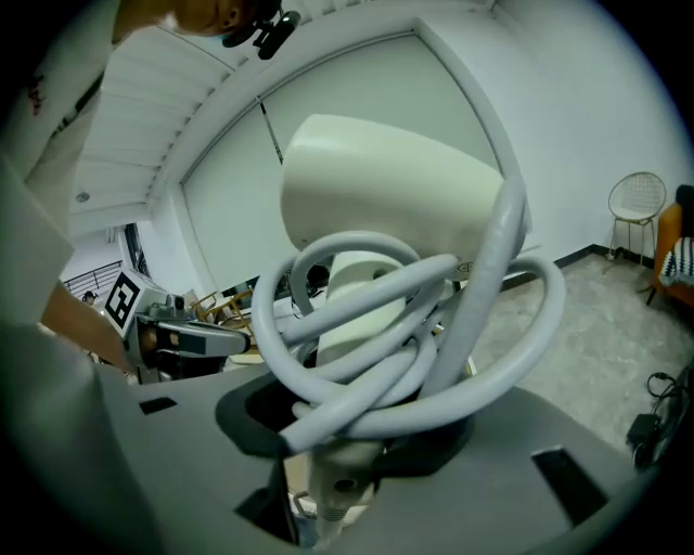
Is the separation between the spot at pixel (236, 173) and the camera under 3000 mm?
yes
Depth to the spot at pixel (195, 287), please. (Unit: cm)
187.5 cm
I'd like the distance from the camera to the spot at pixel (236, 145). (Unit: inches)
52.4 in
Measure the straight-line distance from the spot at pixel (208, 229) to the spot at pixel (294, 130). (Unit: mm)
1597 mm
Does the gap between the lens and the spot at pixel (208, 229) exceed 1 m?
yes
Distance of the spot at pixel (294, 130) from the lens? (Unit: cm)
118.3 cm
